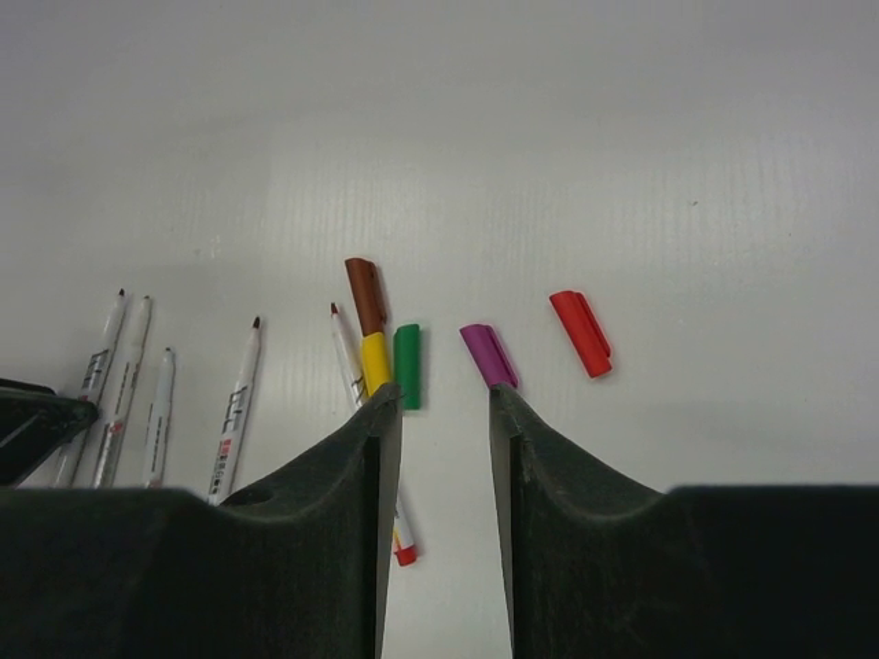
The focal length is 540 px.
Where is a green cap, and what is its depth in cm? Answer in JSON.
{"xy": [407, 337], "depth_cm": 26.4}
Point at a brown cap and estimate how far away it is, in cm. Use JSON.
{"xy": [361, 271], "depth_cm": 27.5}
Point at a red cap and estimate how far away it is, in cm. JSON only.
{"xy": [572, 308], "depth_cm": 24.4}
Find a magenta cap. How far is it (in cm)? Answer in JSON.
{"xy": [481, 337], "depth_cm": 25.4}
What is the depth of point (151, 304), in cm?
32.2
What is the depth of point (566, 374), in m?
0.249
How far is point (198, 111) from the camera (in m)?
0.331
